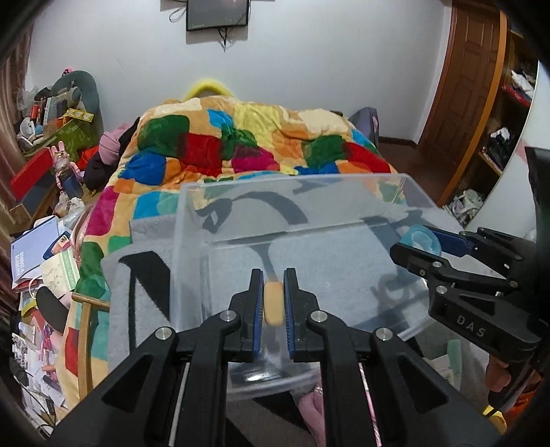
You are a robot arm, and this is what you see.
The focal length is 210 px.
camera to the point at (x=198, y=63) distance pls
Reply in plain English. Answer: It's about 107.2 cm away.
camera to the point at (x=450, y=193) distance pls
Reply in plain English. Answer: That's 104.7 cm.
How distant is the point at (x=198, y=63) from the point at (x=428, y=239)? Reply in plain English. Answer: That's roughly 157.8 cm.
